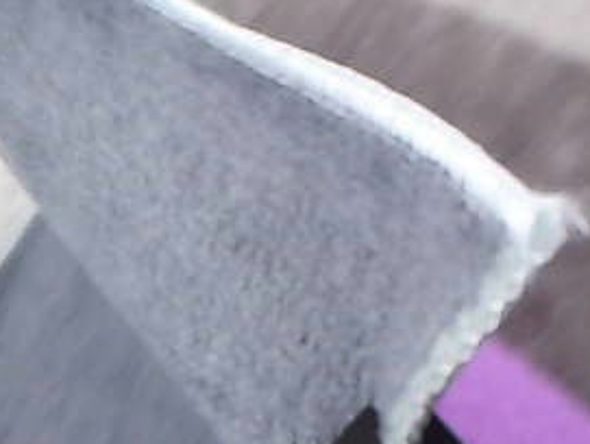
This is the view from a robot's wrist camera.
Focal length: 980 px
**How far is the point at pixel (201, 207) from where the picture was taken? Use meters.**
0.180 metres.

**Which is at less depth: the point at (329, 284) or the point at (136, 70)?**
The point at (329, 284).

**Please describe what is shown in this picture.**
The picture is a blurry close-up of grey fabric with a white stitched edge, with a brownish-grey area behind it and a purple patch and dark shapes near the lower right.

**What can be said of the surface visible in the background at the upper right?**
It is a blurred, brownish-grey surface with a paler area beyond it.

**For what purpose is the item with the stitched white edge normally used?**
It appears to be a cloth or towel, which is normally used for wiping, drying or cleaning.

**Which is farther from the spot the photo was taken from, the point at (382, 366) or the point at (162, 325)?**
The point at (162, 325).

